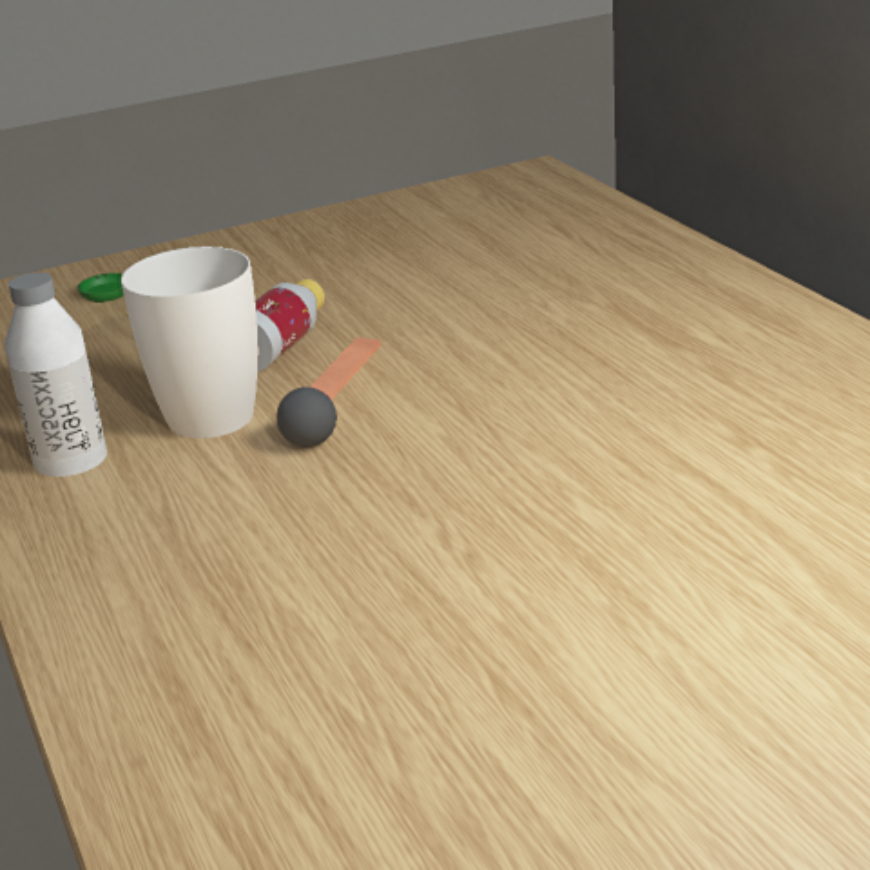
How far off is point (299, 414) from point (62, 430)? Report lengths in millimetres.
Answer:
173
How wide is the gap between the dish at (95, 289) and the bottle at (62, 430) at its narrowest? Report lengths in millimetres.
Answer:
269
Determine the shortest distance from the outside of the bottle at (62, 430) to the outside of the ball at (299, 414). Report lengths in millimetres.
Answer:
133
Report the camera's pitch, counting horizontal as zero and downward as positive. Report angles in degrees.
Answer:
29
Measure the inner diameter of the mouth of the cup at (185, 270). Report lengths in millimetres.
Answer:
93
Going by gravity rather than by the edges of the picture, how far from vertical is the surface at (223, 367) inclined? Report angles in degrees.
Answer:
6
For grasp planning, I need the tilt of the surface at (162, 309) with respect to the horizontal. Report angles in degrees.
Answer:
89
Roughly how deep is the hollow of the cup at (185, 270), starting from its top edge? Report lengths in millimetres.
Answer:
120
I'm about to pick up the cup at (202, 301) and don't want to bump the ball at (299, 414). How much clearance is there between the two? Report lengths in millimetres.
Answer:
36
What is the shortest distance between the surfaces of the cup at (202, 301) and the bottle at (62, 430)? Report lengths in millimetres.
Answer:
38
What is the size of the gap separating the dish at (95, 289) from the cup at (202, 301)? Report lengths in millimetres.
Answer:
237
